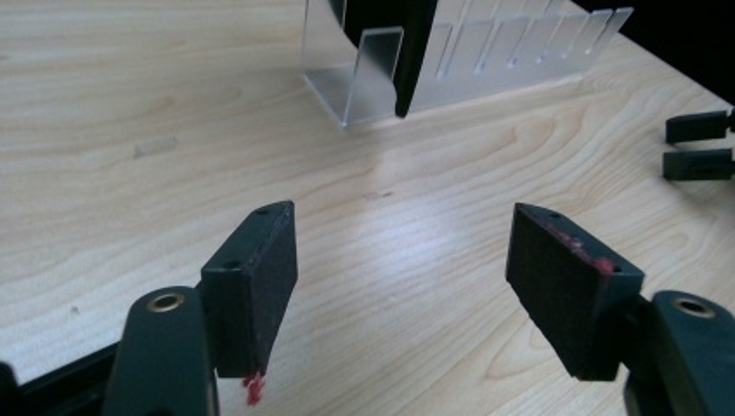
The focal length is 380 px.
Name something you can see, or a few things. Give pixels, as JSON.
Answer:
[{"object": "rack", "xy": [484, 52]}]

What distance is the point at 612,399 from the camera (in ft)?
0.678

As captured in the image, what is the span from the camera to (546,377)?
0.674ft

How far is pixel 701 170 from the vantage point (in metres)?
0.325

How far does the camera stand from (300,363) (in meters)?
0.183

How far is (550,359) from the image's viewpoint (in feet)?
0.693

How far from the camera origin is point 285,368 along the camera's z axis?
0.591 ft

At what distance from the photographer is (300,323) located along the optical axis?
19.4 cm
